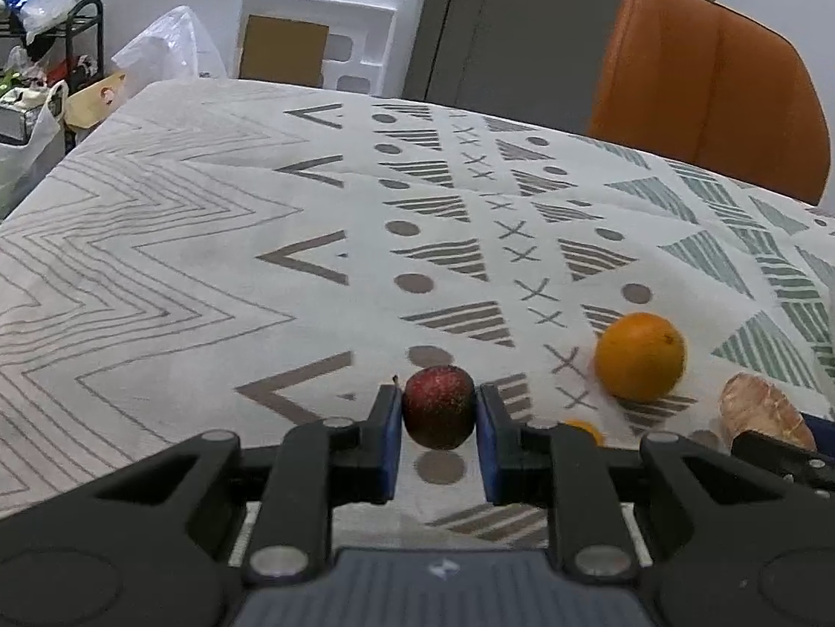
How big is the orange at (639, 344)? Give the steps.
Physical span ≈ 3.9 cm
Edge pixels: (639, 313), (639, 402)
Span in pixels = 402 − 313 = 89 px
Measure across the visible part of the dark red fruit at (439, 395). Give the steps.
Physical span ≈ 2.2 cm
Edge pixels: (439, 366), (439, 449)
Span in pixels = 449 − 366 = 83 px
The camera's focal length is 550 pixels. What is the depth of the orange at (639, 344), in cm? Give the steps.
Depth = focal length × physical span / span in pixels = 550 × 3.9 / 89 = 24.1 cm
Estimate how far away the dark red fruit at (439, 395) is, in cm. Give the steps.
Depth = focal length × physical span / span in pixels = 550 × 2.2 / 83 = 14.6 cm
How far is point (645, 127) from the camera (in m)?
0.656
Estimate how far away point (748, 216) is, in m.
0.438
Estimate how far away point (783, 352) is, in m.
0.280
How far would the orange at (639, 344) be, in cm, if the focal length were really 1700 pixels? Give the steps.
Depth = focal length × physical span / span in pixels = 1700 × 3.9 / 89 = 74.5 cm
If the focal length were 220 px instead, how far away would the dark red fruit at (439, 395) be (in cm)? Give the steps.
Depth = focal length × physical span / span in pixels = 220 × 2.2 / 83 = 5.8 cm
